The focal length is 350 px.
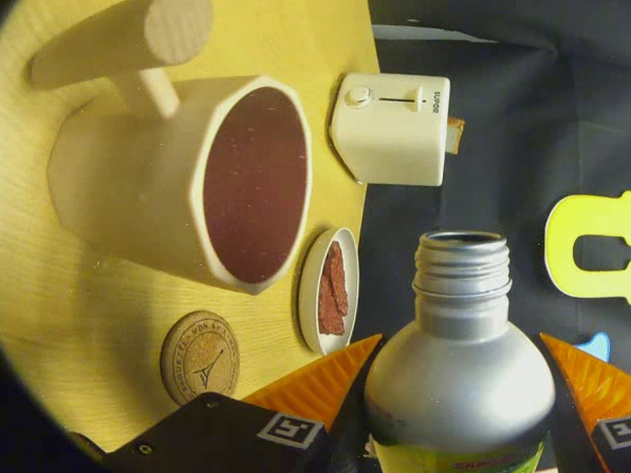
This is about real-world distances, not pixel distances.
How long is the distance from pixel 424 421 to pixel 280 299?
0.936 ft

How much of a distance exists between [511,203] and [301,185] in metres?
0.71

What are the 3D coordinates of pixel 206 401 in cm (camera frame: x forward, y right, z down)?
(9.0, -3.9, 5.5)

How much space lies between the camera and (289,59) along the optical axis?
321 mm

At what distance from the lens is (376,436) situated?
0.10m

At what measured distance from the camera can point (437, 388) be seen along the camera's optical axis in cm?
8.8

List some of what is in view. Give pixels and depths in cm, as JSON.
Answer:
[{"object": "white wooden-handled cup", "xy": [184, 181], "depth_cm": 8.5}, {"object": "uncapped silver metal bottle", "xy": [459, 381], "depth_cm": 8.6}, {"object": "round cork coaster", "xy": [200, 357], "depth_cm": 22.7}]

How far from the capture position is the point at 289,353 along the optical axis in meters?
0.37

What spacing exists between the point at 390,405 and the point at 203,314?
6.88 inches

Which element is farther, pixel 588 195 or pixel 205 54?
pixel 588 195

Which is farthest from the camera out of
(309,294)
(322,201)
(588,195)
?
(588,195)

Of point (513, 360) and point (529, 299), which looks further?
point (529, 299)

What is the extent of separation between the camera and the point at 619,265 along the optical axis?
1.960ft

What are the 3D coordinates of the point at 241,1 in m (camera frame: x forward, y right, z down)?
(0.216, -0.086, -0.204)

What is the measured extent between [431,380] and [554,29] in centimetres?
119.0

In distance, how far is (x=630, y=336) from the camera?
554 mm

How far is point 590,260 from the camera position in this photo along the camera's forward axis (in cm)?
62.2

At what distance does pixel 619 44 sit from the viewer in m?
0.62
